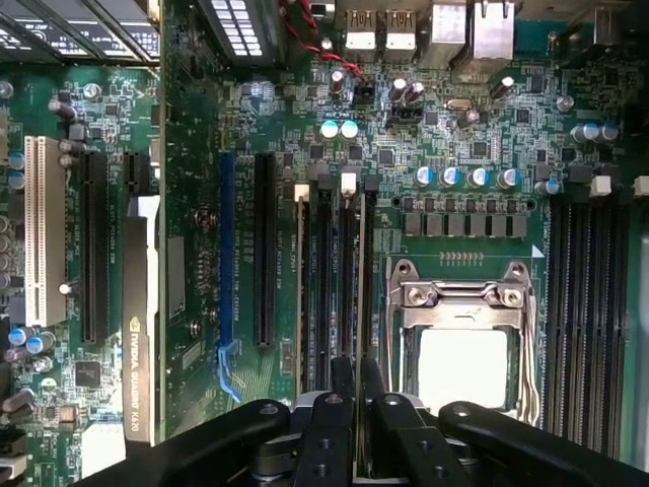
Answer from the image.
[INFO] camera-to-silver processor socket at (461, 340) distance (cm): 19.0
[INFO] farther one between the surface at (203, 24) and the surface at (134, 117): surface at (134, 117)
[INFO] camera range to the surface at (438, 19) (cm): 16.3
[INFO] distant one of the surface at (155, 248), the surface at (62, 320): surface at (62, 320)
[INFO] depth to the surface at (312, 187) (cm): 18.7
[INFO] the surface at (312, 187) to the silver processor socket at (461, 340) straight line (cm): 10.2
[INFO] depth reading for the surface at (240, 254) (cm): 19.3
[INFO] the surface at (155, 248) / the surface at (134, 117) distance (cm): 10.0
